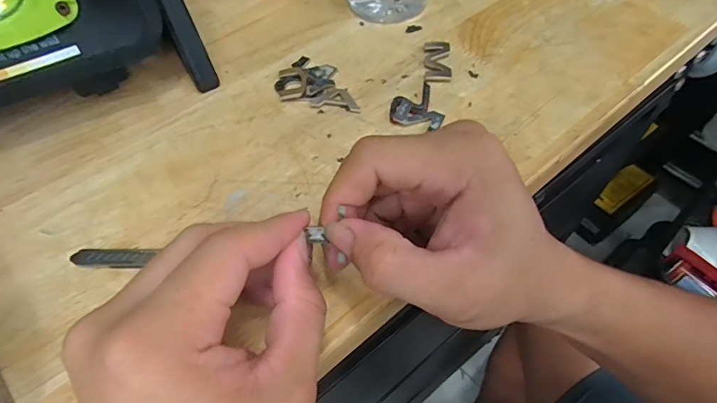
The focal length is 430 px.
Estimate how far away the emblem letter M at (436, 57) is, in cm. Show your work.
Endpoints: (437, 41), (437, 82)
Physical span ~ 3.1 cm
Span in the image = 82 - 41 = 41 px
Depth = focal length * physical span / span in the image = 430 * 3.1 / 41 = 32.5 cm
